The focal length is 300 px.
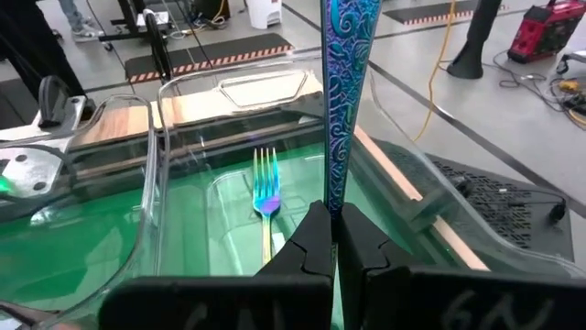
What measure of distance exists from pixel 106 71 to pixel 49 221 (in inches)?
104.58

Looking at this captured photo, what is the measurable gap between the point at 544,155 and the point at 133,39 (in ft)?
11.546

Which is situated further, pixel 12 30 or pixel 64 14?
pixel 64 14

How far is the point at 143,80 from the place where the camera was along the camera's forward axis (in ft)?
7.471

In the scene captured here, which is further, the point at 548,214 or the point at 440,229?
the point at 548,214

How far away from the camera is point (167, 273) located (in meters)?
0.226

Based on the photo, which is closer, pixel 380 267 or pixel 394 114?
pixel 380 267

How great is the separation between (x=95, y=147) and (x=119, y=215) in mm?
100

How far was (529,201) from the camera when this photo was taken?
0.606 metres

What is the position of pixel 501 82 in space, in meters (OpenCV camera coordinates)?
(1.574, -0.641, 2.241)

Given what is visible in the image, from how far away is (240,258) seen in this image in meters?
0.233

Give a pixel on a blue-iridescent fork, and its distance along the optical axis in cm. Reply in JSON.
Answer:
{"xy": [341, 101], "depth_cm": 8.2}

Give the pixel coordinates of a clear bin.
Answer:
(183,137)

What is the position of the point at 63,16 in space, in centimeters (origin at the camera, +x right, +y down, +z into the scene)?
(-233.6, -150.3, 293.5)

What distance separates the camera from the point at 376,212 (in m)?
0.267

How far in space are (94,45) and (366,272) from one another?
3.662 m

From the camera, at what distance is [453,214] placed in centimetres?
23.1

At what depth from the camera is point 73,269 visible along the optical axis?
0.765 ft

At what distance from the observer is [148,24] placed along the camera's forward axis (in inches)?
40.70
